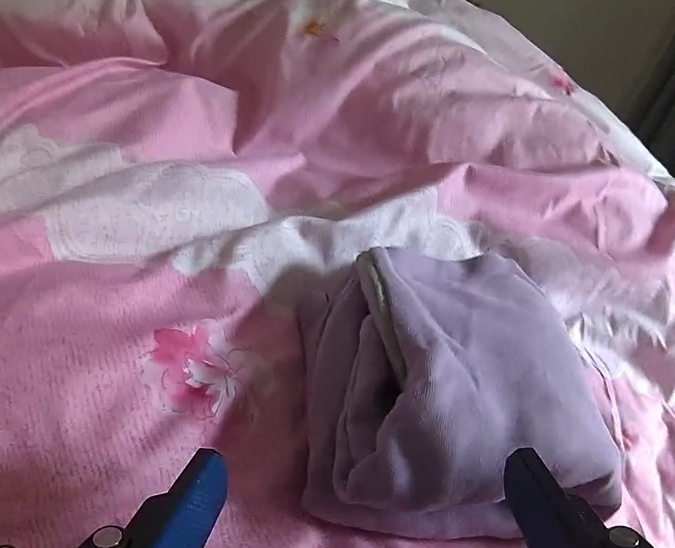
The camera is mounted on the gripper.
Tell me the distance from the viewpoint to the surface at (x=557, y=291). approximately 351 mm
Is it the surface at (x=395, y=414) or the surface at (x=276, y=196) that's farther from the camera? the surface at (x=276, y=196)
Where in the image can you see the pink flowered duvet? (x=99, y=357)
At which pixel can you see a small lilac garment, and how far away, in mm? (x=452, y=397), 162 mm
